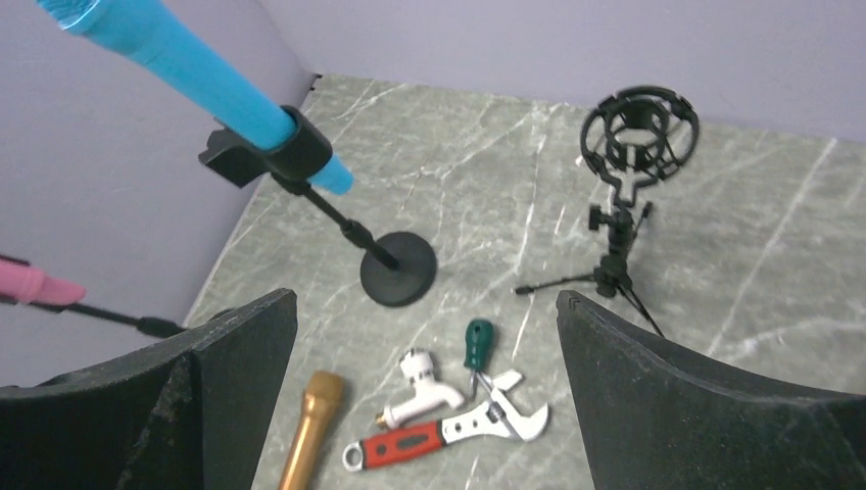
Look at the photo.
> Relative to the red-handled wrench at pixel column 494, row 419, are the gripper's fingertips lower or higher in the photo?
higher
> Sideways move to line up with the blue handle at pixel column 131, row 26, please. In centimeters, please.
left by 15.6 cm
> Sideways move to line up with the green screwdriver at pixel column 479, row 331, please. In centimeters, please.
right by 5.1 cm
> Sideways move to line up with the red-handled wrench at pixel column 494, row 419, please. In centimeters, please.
right by 6.6 cm
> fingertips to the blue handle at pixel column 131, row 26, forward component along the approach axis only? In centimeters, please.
15.0 cm
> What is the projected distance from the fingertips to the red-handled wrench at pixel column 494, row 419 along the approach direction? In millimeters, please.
89 mm
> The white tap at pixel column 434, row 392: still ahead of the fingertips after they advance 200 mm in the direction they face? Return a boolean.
false
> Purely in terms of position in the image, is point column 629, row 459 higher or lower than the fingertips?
lower
